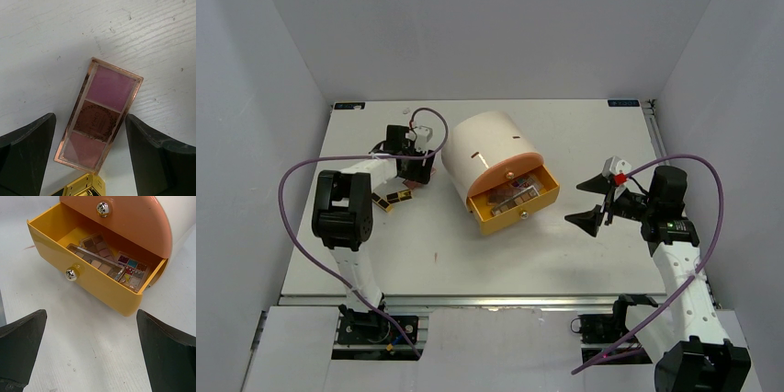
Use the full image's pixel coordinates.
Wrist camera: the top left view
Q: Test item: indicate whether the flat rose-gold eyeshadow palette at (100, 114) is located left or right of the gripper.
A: Right
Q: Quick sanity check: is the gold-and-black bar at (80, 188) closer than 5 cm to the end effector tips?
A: No
